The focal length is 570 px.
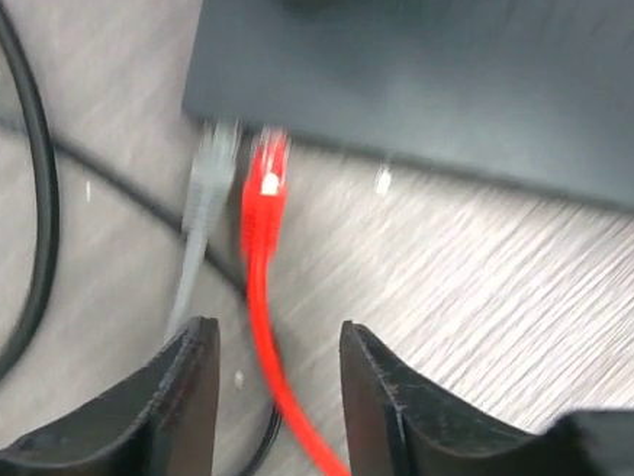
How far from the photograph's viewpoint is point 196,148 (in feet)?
0.607

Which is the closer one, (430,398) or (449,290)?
(430,398)

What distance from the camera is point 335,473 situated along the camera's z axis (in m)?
0.177

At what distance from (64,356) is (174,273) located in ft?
0.145

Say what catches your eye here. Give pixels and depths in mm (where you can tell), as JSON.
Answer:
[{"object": "thin red cable", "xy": [292, 414]}, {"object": "grey wood-grain table", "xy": [524, 308], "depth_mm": 191}, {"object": "grey plug", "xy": [215, 164], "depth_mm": 179}, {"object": "red plug", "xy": [267, 183], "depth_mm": 171}]

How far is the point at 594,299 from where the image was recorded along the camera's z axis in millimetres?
193

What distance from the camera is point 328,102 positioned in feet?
0.541

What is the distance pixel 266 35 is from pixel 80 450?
12.8 centimetres

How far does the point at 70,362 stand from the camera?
0.178m

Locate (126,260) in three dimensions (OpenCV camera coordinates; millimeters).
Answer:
(-61, 7, 181)

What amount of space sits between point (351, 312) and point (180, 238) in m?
0.061

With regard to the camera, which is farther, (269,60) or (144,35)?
(144,35)

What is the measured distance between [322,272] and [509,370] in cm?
7.1

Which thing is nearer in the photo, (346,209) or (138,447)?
(138,447)

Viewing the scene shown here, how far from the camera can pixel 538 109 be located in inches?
6.64

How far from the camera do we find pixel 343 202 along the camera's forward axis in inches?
7.40

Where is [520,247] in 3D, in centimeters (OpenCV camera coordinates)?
(6.7, 0.3, 19.2)

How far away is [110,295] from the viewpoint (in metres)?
0.180
